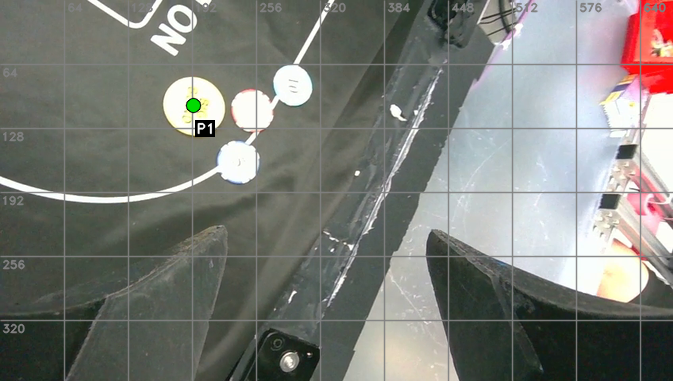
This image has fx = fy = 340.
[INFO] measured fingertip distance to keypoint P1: 214 millimetres
